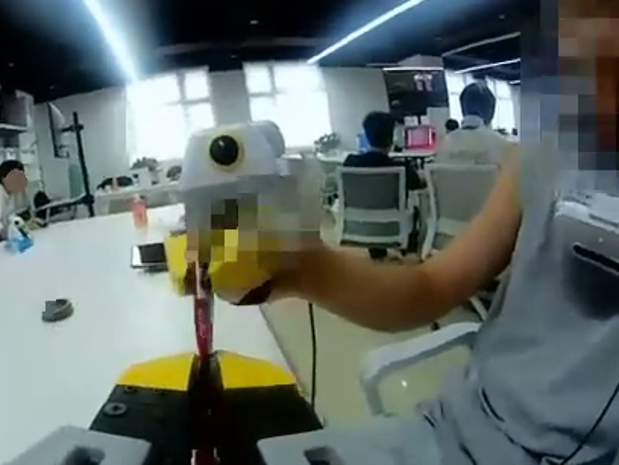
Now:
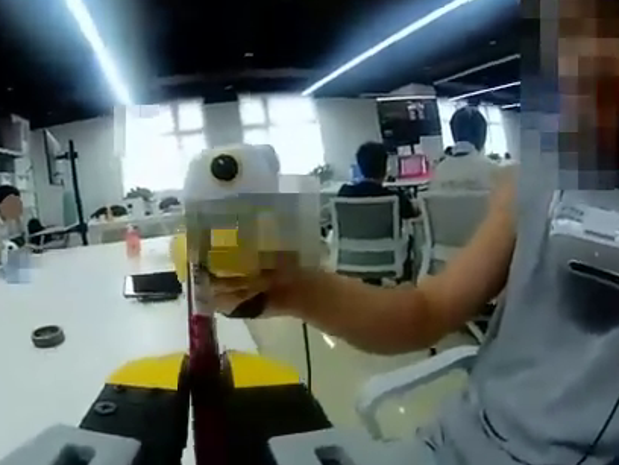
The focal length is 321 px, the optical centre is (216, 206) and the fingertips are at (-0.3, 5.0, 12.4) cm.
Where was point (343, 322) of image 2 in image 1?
[347, 301]
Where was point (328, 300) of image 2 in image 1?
[332, 280]
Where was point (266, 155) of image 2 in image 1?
[268, 134]
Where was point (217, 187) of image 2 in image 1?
[217, 172]
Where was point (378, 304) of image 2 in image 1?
[381, 283]
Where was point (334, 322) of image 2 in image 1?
[338, 301]
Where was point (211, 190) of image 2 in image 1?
[210, 175]
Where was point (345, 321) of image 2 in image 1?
[349, 299]
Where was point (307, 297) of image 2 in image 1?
[310, 278]
